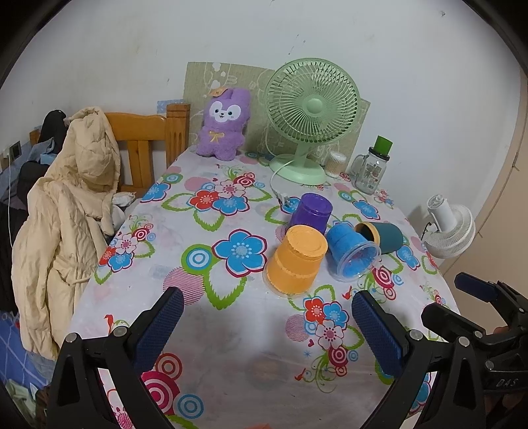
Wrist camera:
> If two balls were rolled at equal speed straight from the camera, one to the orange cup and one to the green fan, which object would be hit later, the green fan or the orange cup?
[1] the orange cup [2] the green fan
[2] the green fan
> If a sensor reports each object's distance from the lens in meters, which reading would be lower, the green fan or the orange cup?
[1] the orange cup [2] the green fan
[1] the orange cup
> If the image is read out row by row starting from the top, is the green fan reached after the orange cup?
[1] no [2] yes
[1] no
